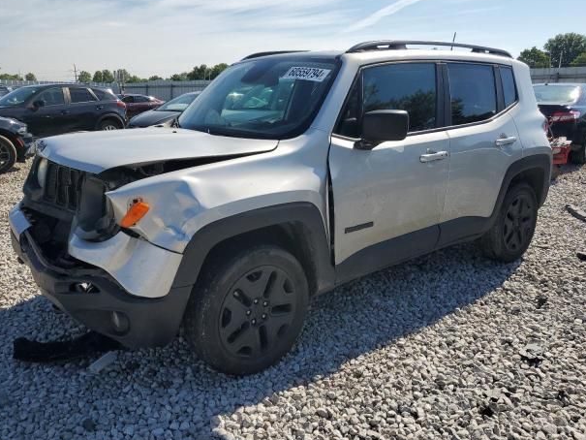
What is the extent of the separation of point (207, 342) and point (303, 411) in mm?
644

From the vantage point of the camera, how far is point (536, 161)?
4617 mm

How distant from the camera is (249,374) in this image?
9.64 ft

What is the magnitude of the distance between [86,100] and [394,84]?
1042 centimetres

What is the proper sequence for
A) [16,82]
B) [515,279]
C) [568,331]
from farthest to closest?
1. [16,82]
2. [515,279]
3. [568,331]

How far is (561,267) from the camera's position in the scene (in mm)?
4855

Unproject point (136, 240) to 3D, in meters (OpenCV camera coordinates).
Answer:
(-0.77, 0.10, 2.40)

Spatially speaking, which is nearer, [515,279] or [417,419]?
[417,419]

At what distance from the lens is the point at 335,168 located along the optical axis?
3.04 metres

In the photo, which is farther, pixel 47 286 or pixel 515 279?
pixel 515 279

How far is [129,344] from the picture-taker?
255 cm

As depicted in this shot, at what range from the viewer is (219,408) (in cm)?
269

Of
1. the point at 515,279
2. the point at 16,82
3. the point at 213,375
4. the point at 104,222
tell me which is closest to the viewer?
the point at 104,222

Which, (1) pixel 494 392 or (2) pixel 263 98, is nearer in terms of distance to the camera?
(1) pixel 494 392

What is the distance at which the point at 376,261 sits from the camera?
3424 mm

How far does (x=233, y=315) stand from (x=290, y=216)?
2.11ft

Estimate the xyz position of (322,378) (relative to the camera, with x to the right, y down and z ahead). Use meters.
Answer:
(0.18, 0.96, 3.00)

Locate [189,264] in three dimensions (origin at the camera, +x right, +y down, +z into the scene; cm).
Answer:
(-52, 22, 248)

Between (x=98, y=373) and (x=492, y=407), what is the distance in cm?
231

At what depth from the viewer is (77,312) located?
2.49m

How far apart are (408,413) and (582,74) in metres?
33.5

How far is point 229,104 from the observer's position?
3.67 metres

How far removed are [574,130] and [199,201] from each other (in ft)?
32.6
